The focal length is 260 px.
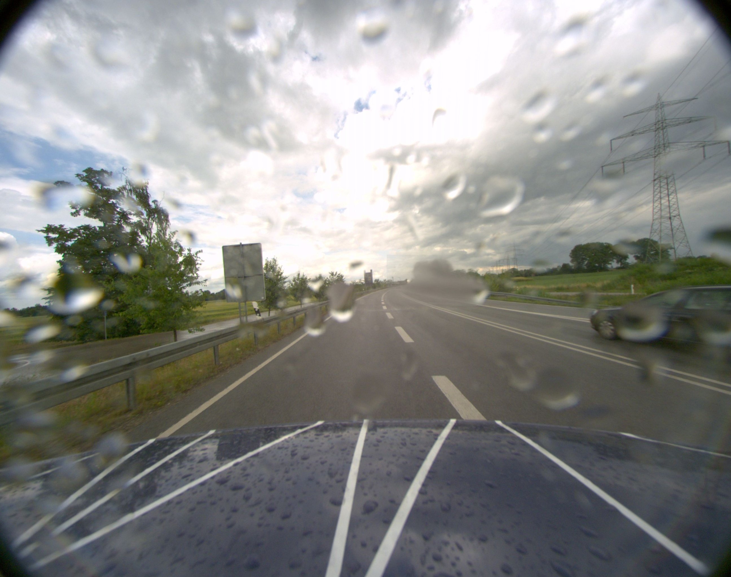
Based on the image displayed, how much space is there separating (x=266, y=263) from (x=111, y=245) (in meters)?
20.6

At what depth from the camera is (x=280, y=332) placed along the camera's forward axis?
10.7 m

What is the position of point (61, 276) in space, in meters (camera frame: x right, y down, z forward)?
(-31.12, -1.47, 26.15)

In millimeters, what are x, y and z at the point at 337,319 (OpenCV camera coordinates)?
(-1678, 1565, 14503)

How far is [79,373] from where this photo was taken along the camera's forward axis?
37.2ft

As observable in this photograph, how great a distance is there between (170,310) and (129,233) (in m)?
28.1

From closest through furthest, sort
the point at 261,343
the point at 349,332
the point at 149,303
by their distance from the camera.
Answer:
1. the point at 261,343
2. the point at 349,332
3. the point at 149,303

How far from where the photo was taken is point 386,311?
18.1 meters

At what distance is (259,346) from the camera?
804 cm

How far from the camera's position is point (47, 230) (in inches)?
975

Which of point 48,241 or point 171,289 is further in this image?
point 48,241

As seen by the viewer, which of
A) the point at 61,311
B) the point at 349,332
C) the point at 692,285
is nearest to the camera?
the point at 349,332

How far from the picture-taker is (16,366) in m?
15.1

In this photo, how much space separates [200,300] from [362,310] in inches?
396

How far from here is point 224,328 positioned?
78.4ft

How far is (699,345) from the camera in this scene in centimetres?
504

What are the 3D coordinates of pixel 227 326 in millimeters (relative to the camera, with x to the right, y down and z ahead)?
(-14859, 3747, 27264)

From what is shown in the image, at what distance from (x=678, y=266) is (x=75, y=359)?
64.9 meters

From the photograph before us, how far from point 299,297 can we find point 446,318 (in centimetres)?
2179

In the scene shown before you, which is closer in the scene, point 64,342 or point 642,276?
point 64,342

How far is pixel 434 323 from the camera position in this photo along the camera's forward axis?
11952 millimetres

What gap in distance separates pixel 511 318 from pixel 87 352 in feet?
89.9

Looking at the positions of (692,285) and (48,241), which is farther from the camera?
(48,241)
